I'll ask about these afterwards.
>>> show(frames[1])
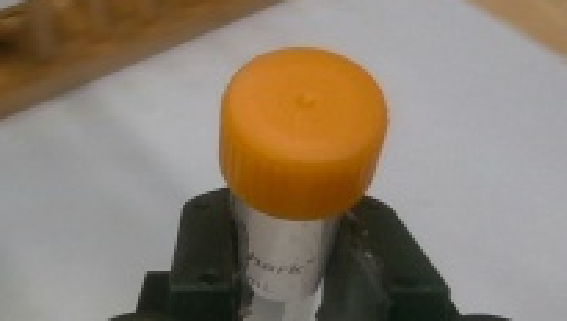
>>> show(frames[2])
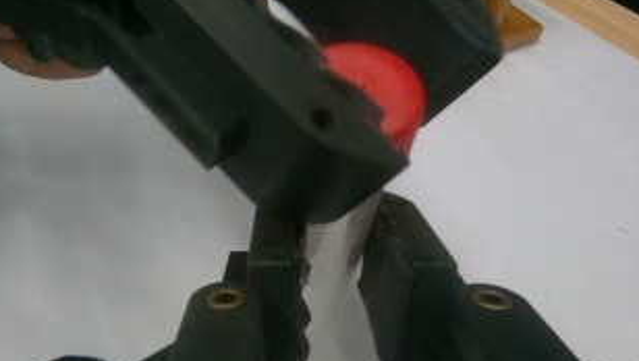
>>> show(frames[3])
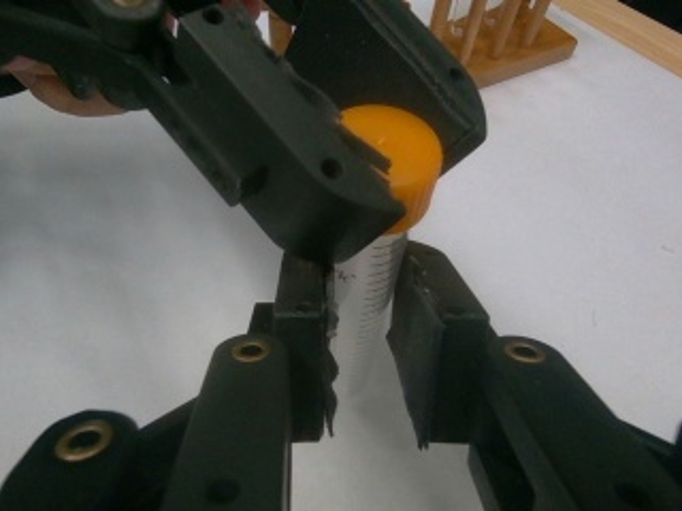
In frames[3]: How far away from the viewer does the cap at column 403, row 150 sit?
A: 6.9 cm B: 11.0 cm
B: 11.0 cm
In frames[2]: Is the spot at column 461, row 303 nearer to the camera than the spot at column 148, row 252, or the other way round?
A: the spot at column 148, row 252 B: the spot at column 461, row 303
B: the spot at column 461, row 303
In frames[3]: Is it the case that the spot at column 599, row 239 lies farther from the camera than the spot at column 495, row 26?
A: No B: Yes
A: No
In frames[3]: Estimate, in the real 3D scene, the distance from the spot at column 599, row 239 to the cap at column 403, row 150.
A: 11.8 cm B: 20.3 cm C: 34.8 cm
B: 20.3 cm
